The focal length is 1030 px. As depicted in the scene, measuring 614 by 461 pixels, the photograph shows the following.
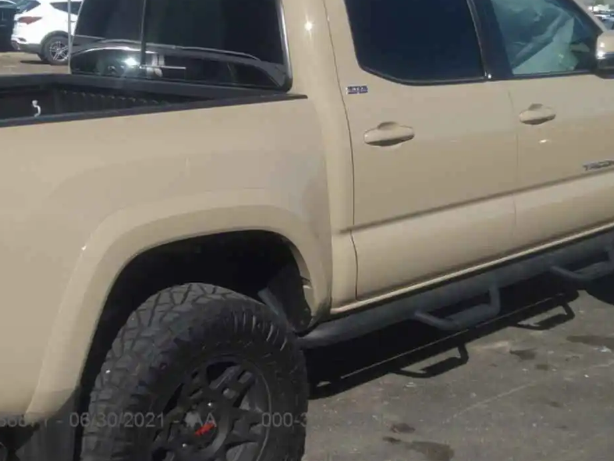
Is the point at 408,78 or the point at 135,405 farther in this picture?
the point at 408,78

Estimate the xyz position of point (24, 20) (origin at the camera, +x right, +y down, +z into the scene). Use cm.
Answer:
(-705, -522, 2502)

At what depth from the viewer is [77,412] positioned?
9.97 feet

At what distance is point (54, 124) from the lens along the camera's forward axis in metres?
2.88

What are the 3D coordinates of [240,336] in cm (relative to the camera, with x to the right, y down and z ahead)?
(-21, 34, 330)

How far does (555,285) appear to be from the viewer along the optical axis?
6.52 meters

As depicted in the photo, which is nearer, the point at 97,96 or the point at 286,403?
the point at 286,403

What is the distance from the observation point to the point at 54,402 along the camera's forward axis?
290cm

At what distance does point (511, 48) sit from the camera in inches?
183

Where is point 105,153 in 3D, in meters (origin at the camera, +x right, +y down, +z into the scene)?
(-0.59, -0.23, 2.96)

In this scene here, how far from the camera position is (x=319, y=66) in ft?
12.2

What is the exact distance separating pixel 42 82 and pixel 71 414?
7.33 ft

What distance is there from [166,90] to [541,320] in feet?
8.94

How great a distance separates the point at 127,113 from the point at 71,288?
583 mm

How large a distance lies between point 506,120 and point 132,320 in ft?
6.65

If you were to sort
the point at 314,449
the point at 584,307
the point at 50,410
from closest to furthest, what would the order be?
the point at 50,410, the point at 314,449, the point at 584,307

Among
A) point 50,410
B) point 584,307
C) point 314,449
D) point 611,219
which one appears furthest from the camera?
point 584,307

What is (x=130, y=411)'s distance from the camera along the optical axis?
3.04 metres

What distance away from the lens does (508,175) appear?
4.46 m

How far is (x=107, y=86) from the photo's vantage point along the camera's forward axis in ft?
14.9

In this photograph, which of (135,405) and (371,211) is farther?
(371,211)

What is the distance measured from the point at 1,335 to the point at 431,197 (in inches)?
75.4

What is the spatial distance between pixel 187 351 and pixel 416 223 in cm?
127
